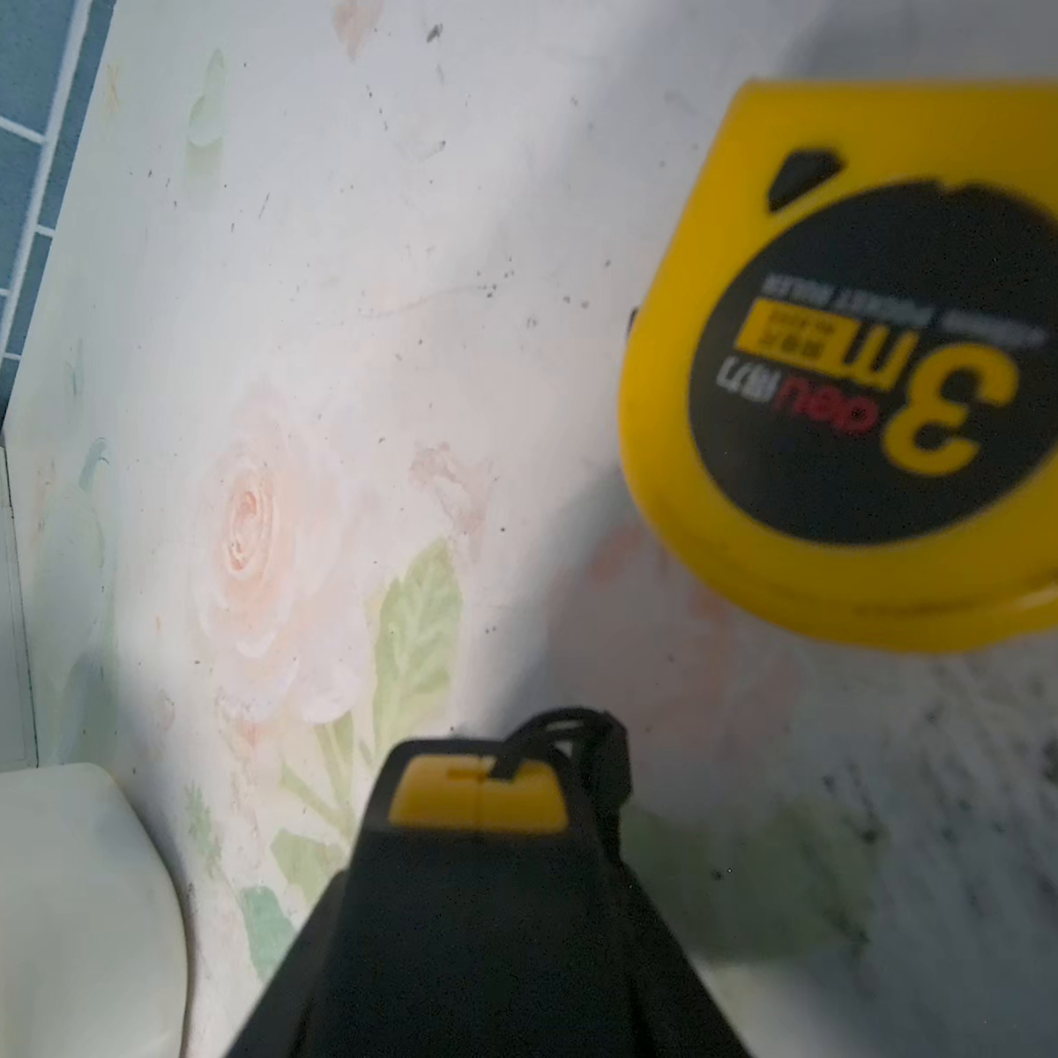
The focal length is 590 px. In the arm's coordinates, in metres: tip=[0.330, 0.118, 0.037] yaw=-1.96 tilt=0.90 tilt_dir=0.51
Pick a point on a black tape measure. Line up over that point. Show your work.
Black tape measure: pixel (474, 795)
Where the gripper would land: (570, 835)
Offset right in the picture ~ 0.013 m, ignoring height (the point only appears left of the landing spot because of the viewpoint)
Offset up in the picture ~ 0.021 m
Picture right, in the arm's axes = (cos(yaw), sin(yaw)) = (cos(-1.96), sin(-1.96)) = (-0.379, -0.925)
Picture up, in the arm's axes = (-sin(yaw), cos(yaw)) = (0.925, -0.379)
Move = offset right * picture right + offset up * picture up = 0.013 * (-0.379, -0.925) + 0.021 * (0.925, -0.379) = (0.014, -0.020) m
Target = tip + move = (0.330, 0.118) + (0.014, -0.020) = (0.344, 0.098) m
Length of the move = sqrt(0.014**2 + (-0.020)**2) = 0.024 m
Lined up to begin with (within 0.02 m)? 0.024 >= 0.02, so no
